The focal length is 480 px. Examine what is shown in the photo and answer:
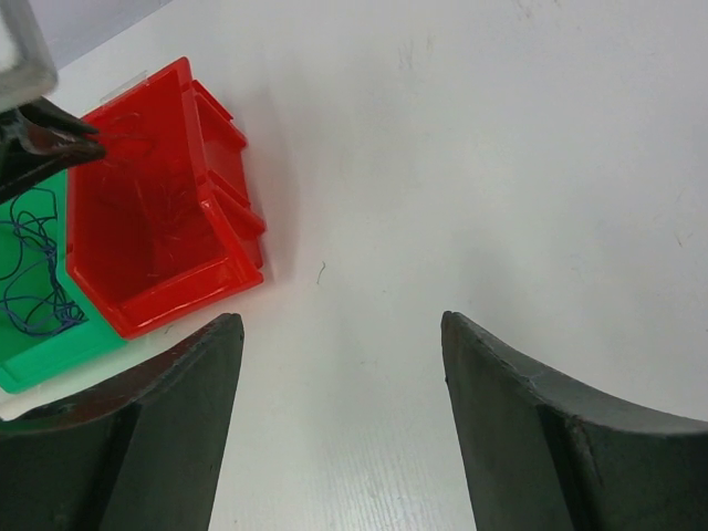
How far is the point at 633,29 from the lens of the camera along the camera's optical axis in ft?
1.027

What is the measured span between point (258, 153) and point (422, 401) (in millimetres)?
245

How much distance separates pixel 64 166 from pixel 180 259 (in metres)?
0.119

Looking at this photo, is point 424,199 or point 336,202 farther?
point 336,202

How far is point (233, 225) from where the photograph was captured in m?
0.330

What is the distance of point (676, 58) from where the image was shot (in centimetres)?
29.6

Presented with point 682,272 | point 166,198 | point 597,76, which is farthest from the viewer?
point 166,198

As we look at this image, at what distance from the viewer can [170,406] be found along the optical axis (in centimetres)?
8.8

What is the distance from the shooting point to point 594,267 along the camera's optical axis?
272 mm

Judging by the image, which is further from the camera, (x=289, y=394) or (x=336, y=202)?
(x=336, y=202)

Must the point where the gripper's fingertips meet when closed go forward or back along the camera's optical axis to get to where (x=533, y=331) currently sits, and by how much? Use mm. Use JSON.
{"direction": "forward", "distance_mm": 123}

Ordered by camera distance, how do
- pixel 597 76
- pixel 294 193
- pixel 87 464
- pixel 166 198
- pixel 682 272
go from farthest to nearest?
pixel 166 198 > pixel 294 193 > pixel 597 76 > pixel 682 272 > pixel 87 464

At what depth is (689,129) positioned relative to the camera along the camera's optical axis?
0.912ft

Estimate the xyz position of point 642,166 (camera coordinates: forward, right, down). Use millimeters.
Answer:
(281, 168, -58)

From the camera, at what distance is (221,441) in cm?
12.3

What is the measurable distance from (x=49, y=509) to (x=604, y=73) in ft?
1.170

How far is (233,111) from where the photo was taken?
17.06 inches

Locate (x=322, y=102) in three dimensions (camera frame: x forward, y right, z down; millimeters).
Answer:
(395, -26, -135)

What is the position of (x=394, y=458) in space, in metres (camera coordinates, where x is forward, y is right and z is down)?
(0.276, 0.023, 0.112)

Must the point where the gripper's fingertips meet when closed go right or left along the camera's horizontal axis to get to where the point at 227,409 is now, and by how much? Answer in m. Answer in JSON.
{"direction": "left", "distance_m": 0.030}

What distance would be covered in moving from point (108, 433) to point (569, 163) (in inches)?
11.80

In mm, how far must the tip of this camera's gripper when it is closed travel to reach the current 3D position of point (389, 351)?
157

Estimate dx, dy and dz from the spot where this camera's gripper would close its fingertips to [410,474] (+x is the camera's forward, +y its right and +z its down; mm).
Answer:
(121, 37, 101)

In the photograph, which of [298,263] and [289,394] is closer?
[289,394]

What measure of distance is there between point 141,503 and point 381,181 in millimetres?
293

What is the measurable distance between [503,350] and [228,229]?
232 mm

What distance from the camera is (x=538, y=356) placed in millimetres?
266
